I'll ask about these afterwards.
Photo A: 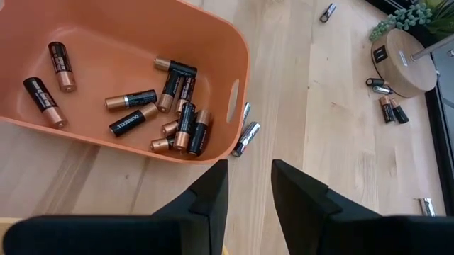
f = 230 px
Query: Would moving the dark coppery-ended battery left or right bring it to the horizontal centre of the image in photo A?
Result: Right
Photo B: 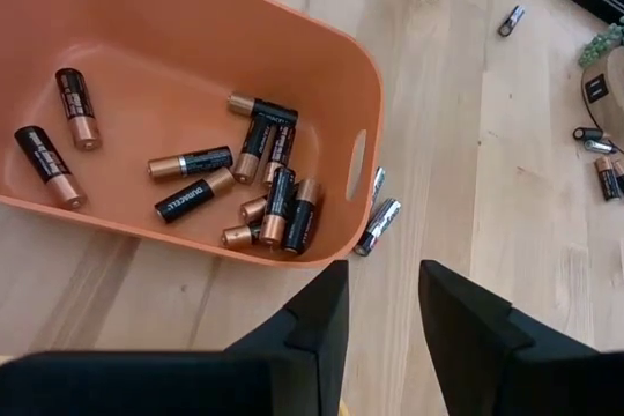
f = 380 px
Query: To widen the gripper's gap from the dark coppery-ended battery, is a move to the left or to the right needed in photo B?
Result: Right
